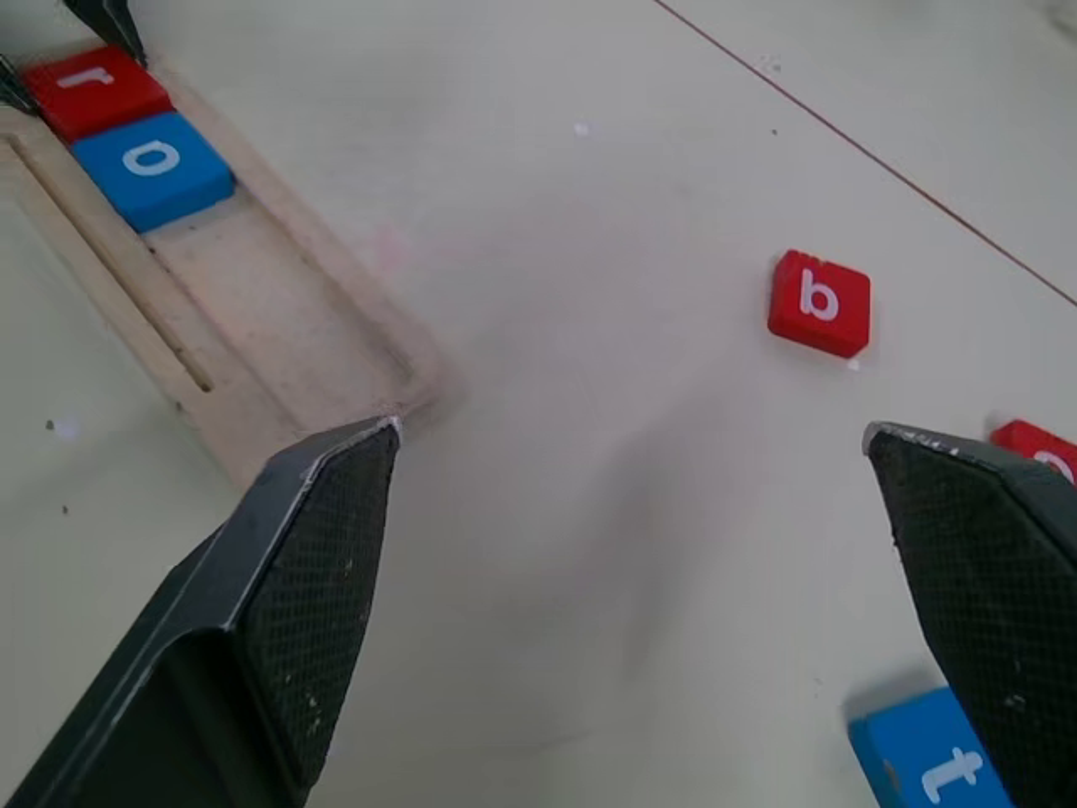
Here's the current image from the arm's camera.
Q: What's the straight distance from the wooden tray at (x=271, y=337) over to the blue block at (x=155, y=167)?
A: Roughly 6.2cm in a straight line.
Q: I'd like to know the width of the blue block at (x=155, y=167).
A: 3.1cm
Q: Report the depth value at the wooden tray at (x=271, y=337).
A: 17.2cm from the camera.
